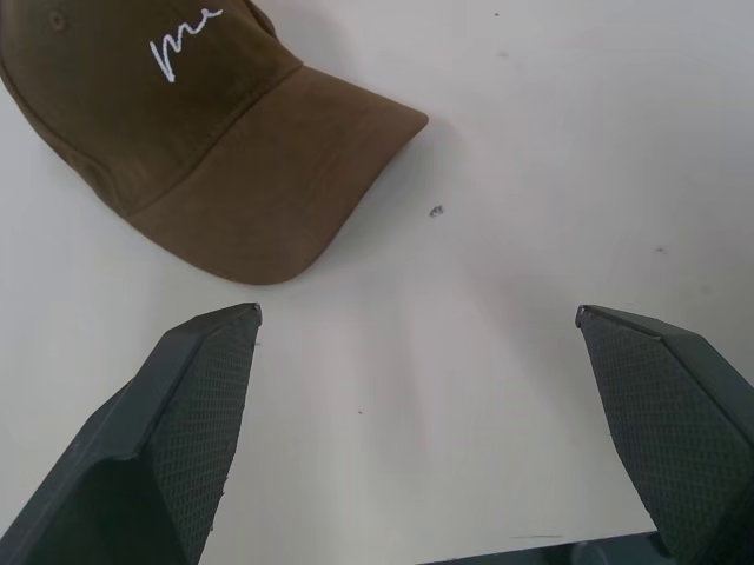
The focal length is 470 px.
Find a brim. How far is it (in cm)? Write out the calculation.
Pixel: (268, 199)
Edges: (194, 264), (379, 97)
Size in the image = √((379 − 194)² + (264 − 97)²) = 249 px
Real size ≈ 12.8 cm
Depth = focal length × real size / size in the image = 470 × 12.8 / 249 = 24.2 cm
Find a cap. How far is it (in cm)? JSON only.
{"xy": [237, 153], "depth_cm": 23.1}
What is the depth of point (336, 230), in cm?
21.4
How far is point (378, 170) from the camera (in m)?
0.218
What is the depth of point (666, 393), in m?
0.072
